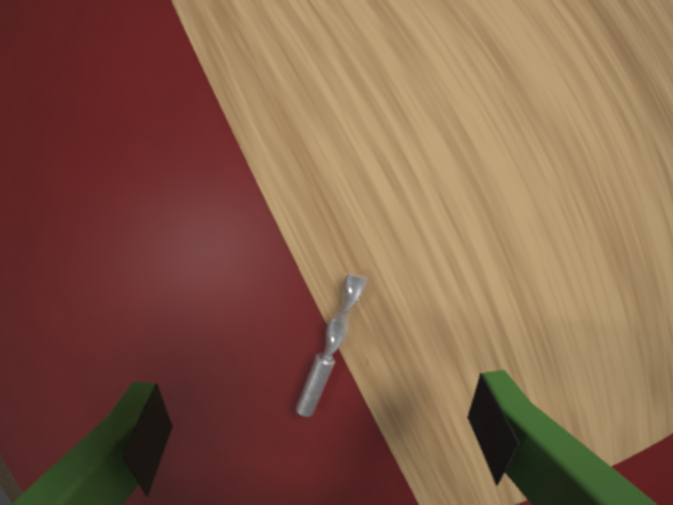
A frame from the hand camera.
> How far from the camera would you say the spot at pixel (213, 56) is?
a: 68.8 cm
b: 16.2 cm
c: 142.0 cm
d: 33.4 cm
b
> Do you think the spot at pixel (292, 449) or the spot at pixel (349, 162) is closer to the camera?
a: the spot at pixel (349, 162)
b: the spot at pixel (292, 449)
a
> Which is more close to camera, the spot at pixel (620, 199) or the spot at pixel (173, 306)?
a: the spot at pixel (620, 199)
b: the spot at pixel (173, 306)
a
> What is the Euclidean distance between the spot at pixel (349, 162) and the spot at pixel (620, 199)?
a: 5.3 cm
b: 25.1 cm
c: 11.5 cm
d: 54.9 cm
c
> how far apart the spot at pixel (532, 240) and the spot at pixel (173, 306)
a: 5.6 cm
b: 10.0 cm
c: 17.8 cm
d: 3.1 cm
c
